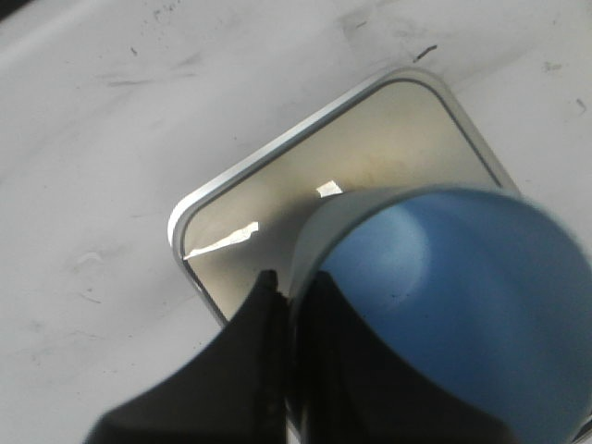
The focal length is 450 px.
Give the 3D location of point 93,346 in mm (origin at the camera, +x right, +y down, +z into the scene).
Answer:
(-102, 73, 230)

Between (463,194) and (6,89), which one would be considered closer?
(463,194)

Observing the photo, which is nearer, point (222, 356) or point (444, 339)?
point (222, 356)

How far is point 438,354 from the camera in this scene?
0.167 metres

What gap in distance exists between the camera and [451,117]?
0.659 ft

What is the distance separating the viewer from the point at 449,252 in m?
0.182

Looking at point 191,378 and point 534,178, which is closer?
point 191,378

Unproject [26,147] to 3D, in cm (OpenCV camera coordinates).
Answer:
(-13.6, -2.7, 23.0)

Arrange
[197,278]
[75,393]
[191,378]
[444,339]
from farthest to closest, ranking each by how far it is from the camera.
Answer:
[75,393] > [197,278] > [444,339] > [191,378]

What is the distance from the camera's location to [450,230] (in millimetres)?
182

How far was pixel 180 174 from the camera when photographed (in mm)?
231

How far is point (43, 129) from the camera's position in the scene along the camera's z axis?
0.230 meters

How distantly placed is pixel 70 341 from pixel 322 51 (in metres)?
0.195

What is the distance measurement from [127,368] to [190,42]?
6.65 inches

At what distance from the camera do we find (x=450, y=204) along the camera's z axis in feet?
0.600

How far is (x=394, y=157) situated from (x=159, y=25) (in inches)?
5.45

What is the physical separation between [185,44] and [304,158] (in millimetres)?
95

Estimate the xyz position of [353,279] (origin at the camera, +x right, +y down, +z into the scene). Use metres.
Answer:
(0.025, 0.034, 0.195)

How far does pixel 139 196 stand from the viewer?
23.1 centimetres

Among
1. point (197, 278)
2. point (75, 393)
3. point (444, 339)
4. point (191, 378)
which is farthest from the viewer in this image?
point (75, 393)

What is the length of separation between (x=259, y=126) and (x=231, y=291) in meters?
0.087

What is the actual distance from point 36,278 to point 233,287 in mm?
108

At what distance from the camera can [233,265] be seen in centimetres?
19.5
